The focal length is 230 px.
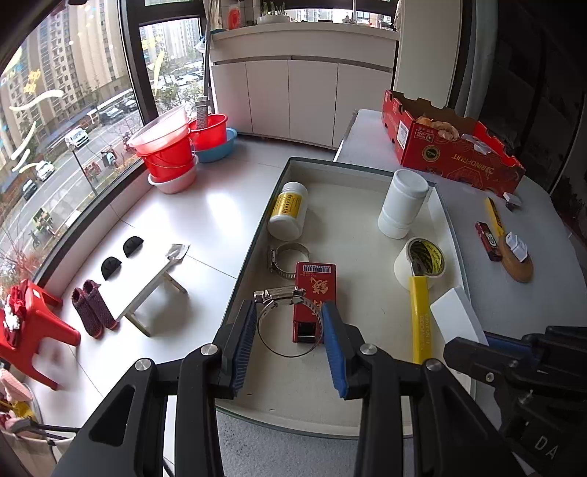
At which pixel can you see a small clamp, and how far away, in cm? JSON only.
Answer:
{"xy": [290, 258], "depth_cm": 22.0}

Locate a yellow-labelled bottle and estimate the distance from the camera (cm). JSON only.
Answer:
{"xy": [288, 211], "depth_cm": 21.4}

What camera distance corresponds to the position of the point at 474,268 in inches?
8.27

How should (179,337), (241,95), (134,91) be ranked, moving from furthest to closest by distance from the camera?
1. (241,95)
2. (134,91)
3. (179,337)

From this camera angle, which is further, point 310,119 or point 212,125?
point 212,125

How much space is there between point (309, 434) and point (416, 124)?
39.6 cm

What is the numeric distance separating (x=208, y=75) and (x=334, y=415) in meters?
1.604

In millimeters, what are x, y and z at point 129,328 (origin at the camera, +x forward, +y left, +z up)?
(691, 628, -307)

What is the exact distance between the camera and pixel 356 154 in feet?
1.159

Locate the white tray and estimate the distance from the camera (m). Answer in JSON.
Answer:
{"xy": [348, 227], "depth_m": 0.244}

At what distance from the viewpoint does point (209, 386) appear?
0.063 m

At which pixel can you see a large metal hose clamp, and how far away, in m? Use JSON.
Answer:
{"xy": [274, 294], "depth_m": 0.127}

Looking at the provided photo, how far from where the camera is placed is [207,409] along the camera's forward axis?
5.0 cm

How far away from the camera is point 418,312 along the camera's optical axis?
0.508 ft

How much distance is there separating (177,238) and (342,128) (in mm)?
1071

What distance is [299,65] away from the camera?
3.008 feet

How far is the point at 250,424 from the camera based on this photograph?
131 millimetres

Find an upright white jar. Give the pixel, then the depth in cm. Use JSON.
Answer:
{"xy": [401, 204], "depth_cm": 19.7}

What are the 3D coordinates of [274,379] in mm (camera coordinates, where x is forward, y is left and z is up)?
(154, 11, -99)

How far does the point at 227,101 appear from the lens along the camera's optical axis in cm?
127.6

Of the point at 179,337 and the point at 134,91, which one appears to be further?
the point at 134,91

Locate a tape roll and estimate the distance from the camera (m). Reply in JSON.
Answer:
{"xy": [425, 260], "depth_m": 0.207}

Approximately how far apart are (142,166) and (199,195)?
460 millimetres
